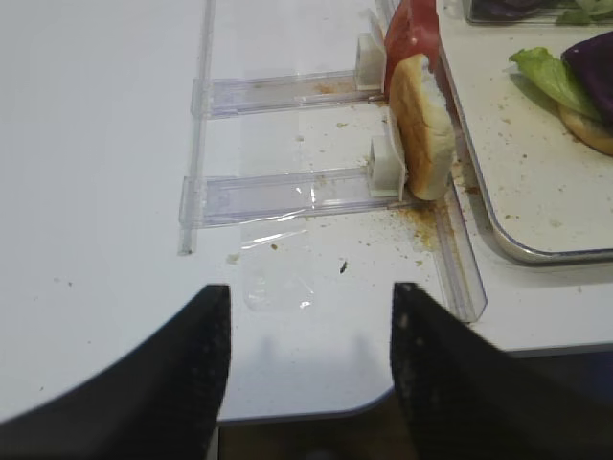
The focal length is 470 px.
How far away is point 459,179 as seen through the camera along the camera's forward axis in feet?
1.17

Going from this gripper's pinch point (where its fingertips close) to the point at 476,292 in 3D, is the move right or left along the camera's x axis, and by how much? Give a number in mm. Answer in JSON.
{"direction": "right", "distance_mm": 107}

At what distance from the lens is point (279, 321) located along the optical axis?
30.9 cm

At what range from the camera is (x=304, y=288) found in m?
0.32

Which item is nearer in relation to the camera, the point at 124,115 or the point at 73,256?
the point at 73,256

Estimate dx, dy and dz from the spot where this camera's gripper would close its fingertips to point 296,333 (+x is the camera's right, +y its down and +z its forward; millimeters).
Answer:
(-8, 53, 182)

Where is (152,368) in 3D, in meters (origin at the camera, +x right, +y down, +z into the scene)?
(-0.025, 0.026, 0.076)

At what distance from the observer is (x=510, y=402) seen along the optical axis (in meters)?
0.07

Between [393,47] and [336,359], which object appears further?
[393,47]

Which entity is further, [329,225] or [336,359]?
[329,225]

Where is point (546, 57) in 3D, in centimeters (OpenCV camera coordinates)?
(18.7, -11.9, 37.1)

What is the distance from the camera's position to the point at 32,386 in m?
0.30

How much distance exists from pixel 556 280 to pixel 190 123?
30.9 cm

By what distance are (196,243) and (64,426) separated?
0.29m

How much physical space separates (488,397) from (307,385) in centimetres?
23.1

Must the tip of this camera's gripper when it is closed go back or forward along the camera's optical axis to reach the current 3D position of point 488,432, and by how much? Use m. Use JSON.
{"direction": "back", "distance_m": 0.054}

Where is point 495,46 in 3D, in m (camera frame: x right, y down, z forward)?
(0.170, -0.147, 0.429)

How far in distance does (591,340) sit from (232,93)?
33.4 centimetres

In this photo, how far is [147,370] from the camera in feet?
0.25

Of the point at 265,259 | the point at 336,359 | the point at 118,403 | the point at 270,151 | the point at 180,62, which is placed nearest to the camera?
the point at 118,403

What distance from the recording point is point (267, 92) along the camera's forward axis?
1.398ft

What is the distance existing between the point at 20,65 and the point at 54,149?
126mm

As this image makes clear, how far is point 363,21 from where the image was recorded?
1.566 feet

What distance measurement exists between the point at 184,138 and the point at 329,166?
0.420ft

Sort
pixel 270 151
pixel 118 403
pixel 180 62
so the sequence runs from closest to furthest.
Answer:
pixel 118 403, pixel 270 151, pixel 180 62

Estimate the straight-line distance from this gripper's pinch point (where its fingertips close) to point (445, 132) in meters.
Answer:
0.20

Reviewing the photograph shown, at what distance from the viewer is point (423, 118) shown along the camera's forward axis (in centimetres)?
29.0
